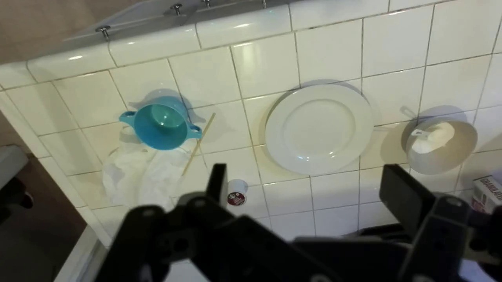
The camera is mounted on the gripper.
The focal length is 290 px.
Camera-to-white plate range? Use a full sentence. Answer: Looking through the camera, the white plate is about 58.1 cm away.
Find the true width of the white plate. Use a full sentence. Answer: The white plate is roughly 21.4 cm across.
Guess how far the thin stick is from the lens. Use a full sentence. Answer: The depth of the thin stick is 61.2 cm.
